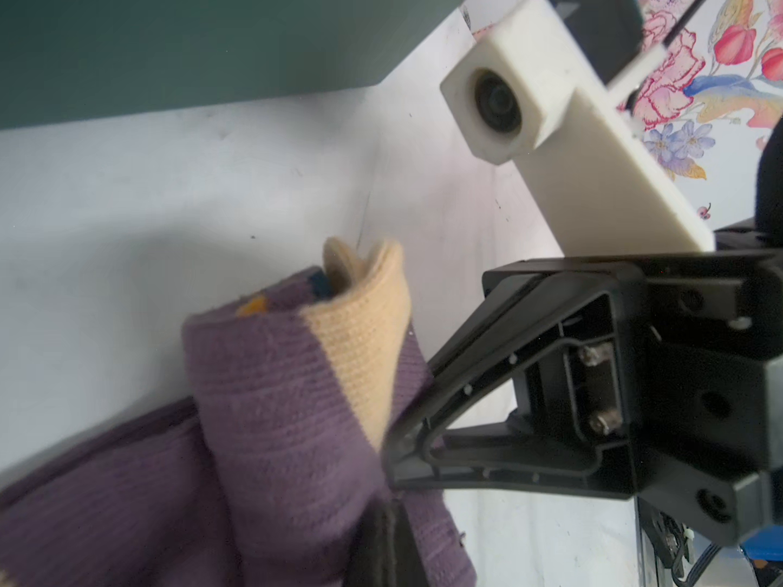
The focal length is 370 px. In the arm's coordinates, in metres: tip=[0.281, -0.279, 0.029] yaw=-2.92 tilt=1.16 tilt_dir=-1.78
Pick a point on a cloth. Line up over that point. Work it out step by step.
Cloth: at (179, 535)
Going straight down, the gripper lands at: (326, 529)
Offset right in the picture ≈ -0.041 m
Offset up in the picture ≈ -0.002 m
Picture right, in the arm's axes = (cos(yaw), sin(yaw)) = (cos(-2.92), sin(-2.92)) = (-0.976, -0.220)
Picture up, in the arm's axes = (-sin(yaw), cos(yaw)) = (0.220, -0.976)
Move = offset right * picture right + offset up * picture up = -0.041 * (-0.976, -0.220) + (-0.002) * (0.220, -0.976) = (0.040, 0.011) m
Target = tip + move = (0.281, -0.279) + (0.040, 0.011) = (0.321, -0.268) m
Length of the move = sqrt(0.040^2 + 0.011^2) = 0.041 m
Already lined up (within 0.02 m)? 0.041 >= 0.02, so no
